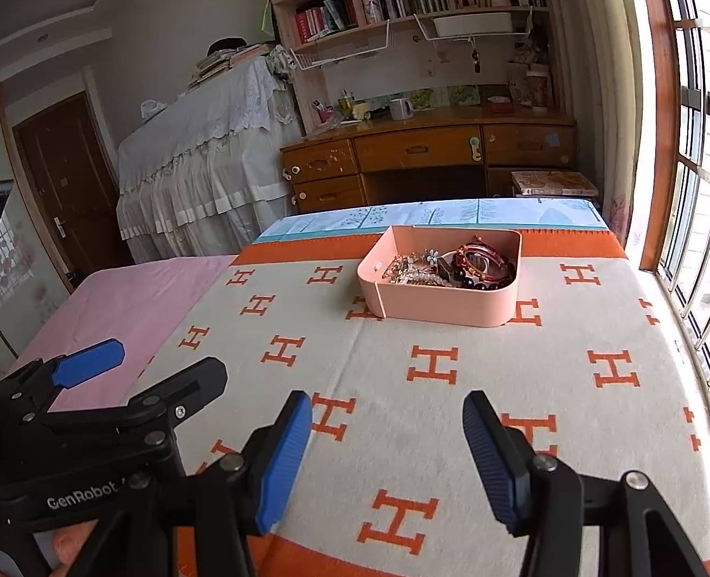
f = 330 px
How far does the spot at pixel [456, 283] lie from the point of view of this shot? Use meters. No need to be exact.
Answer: 0.36 meters
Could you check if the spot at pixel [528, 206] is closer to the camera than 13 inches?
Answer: no
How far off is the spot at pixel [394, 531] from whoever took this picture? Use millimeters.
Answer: 183 millimeters
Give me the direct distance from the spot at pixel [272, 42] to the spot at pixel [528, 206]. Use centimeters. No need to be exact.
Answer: 151 centimeters
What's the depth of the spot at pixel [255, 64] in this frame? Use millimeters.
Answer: 1266 millimeters
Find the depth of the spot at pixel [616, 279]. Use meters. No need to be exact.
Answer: 0.31 meters
